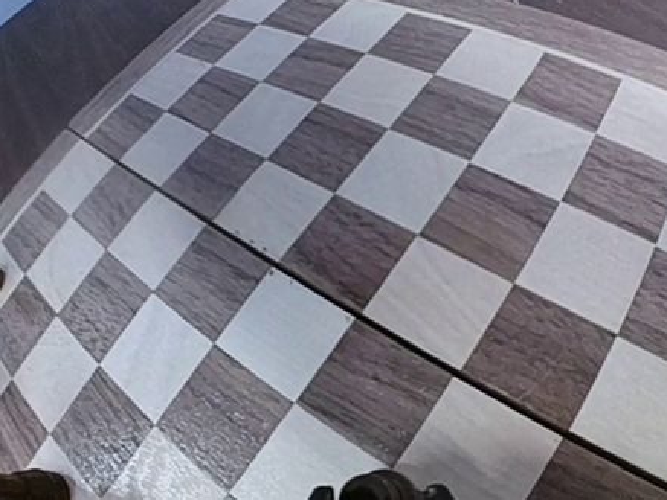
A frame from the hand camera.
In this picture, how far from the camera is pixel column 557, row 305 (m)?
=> 0.124 meters.
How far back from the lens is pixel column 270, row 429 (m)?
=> 0.128 meters.
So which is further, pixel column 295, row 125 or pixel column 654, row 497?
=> Pixel column 295, row 125.
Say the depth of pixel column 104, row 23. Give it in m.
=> 0.322 meters.
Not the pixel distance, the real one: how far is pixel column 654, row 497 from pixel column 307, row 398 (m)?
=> 0.089 meters.
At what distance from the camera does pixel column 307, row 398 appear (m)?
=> 0.130 meters.
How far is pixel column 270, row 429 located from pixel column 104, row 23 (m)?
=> 0.319 meters.
